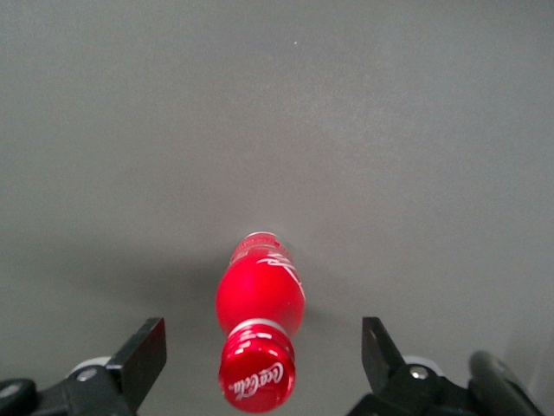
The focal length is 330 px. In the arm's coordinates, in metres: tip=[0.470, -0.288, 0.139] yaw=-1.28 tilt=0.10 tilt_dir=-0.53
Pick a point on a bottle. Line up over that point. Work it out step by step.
Bottle: at (260, 334)
Where the gripper would land: (259, 323)
Gap right in the image ≈ 0.000 m
Gap up in the image ≈ 0.011 m (measured in the arm's xy plane; from this camera angle, the point appears below the landing spot)
Image right, in the arm's axes = (cos(yaw), sin(yaw)) = (cos(-1.28), sin(-1.28)) = (0.287, -0.958)
Image up, in the arm's axes = (-sin(yaw), cos(yaw)) = (0.958, 0.287)
Move = gap right · image right + gap up · image up = 0.000 · (0.287, -0.958) + 0.011 · (0.958, 0.287) = (0.011, 0.003) m
New position = tip + move = (0.470, -0.288) + (0.011, 0.003) = (0.481, -0.285) m
Distance to move = √(0.011² + 0.003²) = 0.011 m
Lined up before moving (within 0.02 m)? 0.011 < 0.02, so yes
